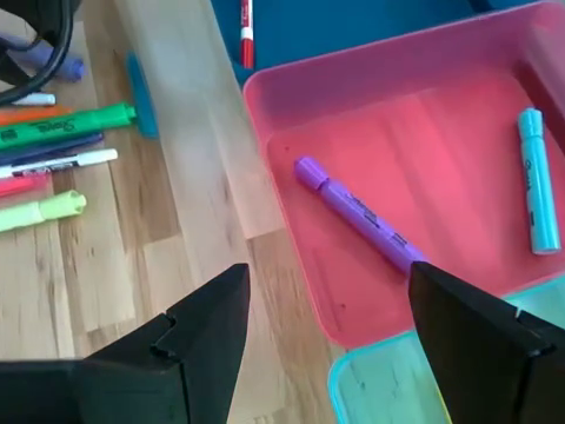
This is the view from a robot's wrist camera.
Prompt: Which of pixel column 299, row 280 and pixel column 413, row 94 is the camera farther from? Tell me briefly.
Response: Pixel column 413, row 94.

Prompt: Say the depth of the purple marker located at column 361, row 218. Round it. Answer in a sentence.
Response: That's 11 inches.

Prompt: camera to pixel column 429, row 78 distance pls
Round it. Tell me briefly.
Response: 12 inches or so.

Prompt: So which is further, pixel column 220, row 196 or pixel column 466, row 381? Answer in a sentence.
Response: I think pixel column 220, row 196.

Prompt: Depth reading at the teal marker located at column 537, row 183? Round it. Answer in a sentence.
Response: It's about 11 inches away.

